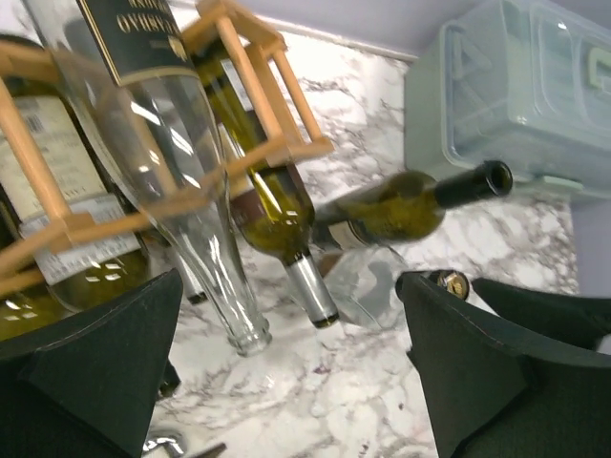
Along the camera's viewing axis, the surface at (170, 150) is 22.9 centimeters out.
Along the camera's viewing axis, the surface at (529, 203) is 72.9 centimeters out.
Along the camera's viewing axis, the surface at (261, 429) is 47.8 centimeters out.
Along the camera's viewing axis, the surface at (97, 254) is 26.4 centimeters out.
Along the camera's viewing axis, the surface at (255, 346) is 27.1 centimeters out.
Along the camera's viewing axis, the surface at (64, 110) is 27.5 centimeters out.
